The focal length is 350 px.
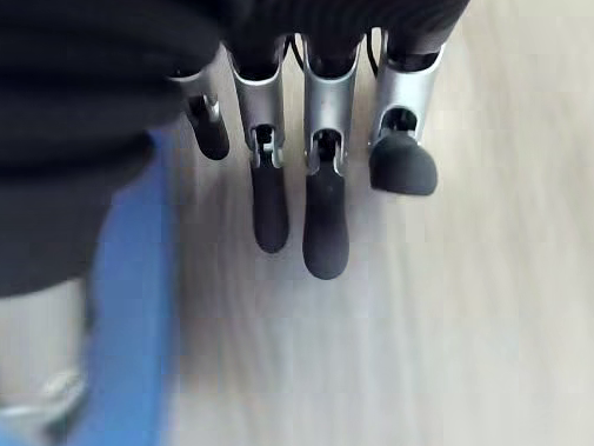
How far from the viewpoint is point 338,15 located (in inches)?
2.88

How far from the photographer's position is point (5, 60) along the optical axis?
1.67 inches

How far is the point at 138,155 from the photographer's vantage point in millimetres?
58

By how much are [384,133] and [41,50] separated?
9.3 centimetres

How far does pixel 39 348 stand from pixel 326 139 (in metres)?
0.104

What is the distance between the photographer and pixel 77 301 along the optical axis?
0.075 metres

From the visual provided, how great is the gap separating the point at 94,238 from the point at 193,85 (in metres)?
0.066

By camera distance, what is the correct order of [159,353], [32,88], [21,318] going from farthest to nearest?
1. [159,353]
2. [21,318]
3. [32,88]

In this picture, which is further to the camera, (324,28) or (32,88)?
(324,28)

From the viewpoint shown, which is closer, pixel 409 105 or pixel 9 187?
pixel 9 187

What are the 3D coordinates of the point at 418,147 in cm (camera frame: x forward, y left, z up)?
(11.2, -3.7, 2.3)

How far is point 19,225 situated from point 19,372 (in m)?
0.043

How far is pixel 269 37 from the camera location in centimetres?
8.1

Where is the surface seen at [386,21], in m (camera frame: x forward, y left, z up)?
(0.075, -0.018, 0.041)

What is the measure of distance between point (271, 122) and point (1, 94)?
8.5 centimetres

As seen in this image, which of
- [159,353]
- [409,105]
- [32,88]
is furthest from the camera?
[159,353]

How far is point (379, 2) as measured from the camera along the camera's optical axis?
0.230 ft

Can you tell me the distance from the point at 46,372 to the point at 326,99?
0.106 m

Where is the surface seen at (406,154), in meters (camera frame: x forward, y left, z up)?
(0.109, -0.033, 0.020)

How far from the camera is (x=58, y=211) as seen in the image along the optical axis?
0.185ft

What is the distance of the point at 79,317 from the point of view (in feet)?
0.261

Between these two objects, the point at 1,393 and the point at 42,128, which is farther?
the point at 1,393

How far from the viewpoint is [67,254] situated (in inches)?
2.52
